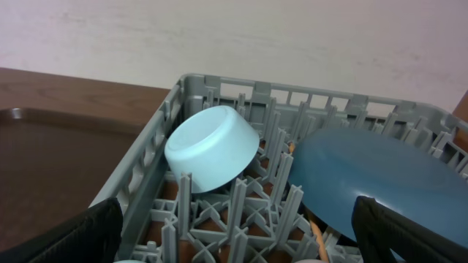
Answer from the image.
Prompt: Must the end effector translate rightward to align with the bowl at pixel [212, 145]?
A) Yes B) No
Response: B

Prompt: How much approach distance remains between the fingertips and the bowl at pixel [212, 145]?
A) 14cm B) 8cm
Response: A

